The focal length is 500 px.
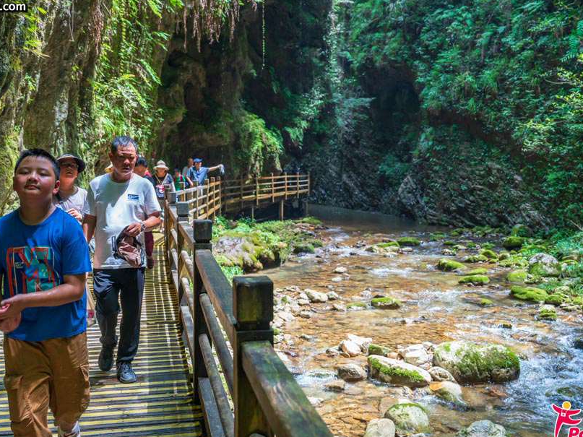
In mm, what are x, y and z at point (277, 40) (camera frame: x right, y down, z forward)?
(-689, -8914, 25109)

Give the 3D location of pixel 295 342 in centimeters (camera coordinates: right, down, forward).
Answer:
(8, 215, 870)

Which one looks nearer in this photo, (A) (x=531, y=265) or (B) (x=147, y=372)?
(B) (x=147, y=372)

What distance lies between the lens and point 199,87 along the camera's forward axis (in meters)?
19.0

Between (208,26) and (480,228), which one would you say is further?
(480,228)

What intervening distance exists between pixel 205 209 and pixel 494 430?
12238 mm

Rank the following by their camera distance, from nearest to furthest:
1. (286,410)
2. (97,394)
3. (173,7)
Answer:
(286,410) < (97,394) < (173,7)

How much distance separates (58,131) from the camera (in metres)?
7.42

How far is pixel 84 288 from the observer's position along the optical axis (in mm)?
2398

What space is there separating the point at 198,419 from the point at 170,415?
0.21m

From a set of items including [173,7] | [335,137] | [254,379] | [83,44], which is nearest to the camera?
[254,379]

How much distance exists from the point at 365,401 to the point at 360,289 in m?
6.08

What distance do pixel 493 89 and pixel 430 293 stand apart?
12554 millimetres

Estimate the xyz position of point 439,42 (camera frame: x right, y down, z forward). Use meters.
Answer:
(7.18, -8.51, 24.32)

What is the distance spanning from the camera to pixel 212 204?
1797cm

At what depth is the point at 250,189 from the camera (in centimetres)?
2321

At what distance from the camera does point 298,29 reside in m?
25.5

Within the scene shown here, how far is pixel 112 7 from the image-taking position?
9360 mm

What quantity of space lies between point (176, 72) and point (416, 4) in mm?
14445

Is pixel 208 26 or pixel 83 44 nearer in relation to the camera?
pixel 83 44

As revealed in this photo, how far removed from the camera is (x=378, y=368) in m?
7.13

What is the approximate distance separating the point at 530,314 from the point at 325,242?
9932mm

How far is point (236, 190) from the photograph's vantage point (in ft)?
74.4
